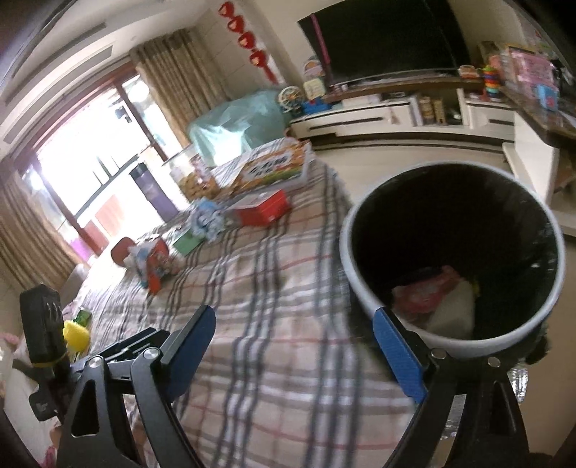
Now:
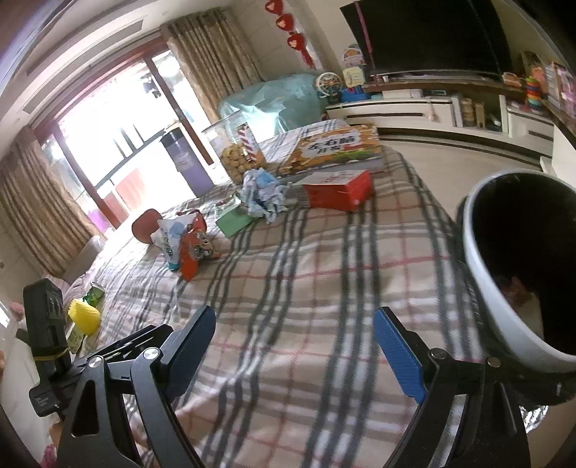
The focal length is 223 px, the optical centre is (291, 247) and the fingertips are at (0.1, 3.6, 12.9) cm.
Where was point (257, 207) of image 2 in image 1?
[199, 231]
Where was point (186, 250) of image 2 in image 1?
[150, 270]
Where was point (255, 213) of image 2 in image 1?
[199, 235]
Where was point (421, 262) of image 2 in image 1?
[305, 262]
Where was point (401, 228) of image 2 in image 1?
[299, 236]
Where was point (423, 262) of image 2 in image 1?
[307, 262]
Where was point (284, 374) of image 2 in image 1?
[208, 352]
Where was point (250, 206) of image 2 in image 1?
[194, 230]
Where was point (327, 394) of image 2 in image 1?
[236, 367]
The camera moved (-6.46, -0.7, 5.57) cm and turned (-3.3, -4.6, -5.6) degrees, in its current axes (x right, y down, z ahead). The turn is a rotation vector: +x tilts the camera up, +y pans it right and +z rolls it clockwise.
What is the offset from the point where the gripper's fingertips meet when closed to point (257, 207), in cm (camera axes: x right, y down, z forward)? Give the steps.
Same point in image 1: (199, 231)
Lens distortion: too large to triangulate
Depth by eye ≈ 26.0 cm
Right of the camera ≈ -4.1 cm
Down from the camera ≈ -4.8 cm
From the fingertips = (right, down, depth) − fingertips = (-4.1, -4.8, 26.0) − (0.1, 3.6, 12.9) = (-4.2, -8.4, 13.1) cm
Between the fingers? no
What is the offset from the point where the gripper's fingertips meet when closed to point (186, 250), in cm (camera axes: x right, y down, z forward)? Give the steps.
Same point in image 1: (150, 270)
Lens distortion: too large to triangulate
Depth by eye ≈ 26.7 cm
Right of the camera ≈ -13.7 cm
Down from the camera ≈ 0.4 cm
From the fingertips = (right, down, depth) − fingertips = (-13.7, 0.4, 26.7) − (0.1, 3.6, 12.9) = (-13.8, -3.2, 13.8) cm
Between the fingers? no
